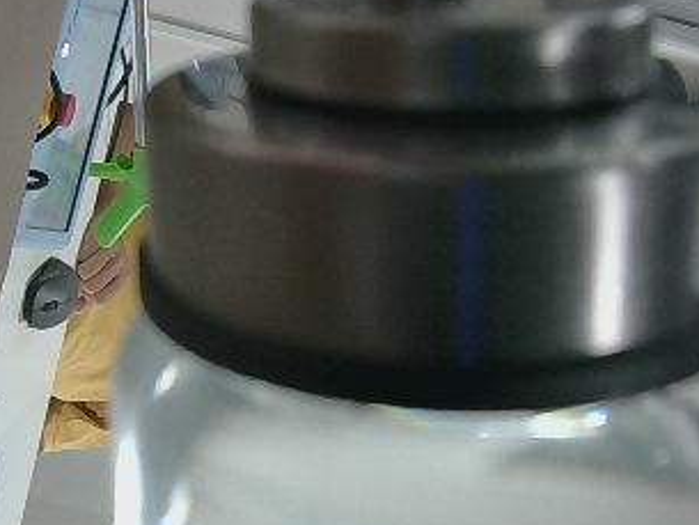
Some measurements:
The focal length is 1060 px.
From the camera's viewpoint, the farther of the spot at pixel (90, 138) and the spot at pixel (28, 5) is the spot at pixel (90, 138).
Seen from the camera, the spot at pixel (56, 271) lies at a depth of 116.3 cm.
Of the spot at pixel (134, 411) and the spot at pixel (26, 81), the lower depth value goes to the spot at pixel (134, 411).
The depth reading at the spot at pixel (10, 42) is 53.6 cm.
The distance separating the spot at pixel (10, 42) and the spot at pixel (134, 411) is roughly 26.7 cm.
